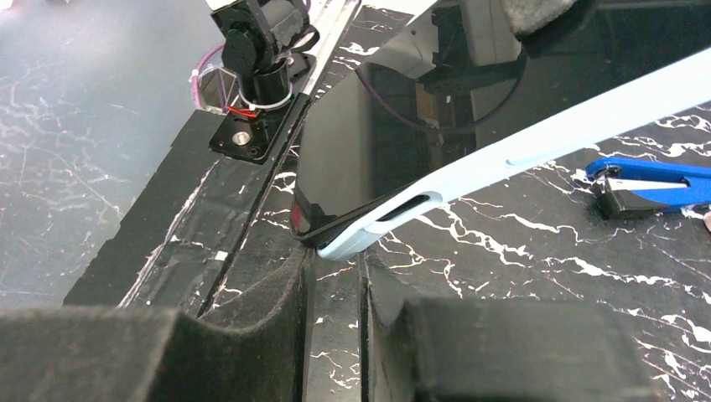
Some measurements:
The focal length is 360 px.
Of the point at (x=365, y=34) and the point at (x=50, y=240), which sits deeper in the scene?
point at (x=365, y=34)

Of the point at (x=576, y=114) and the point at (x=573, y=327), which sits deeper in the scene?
point at (x=576, y=114)

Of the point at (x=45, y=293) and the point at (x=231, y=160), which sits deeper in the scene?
point at (x=231, y=160)

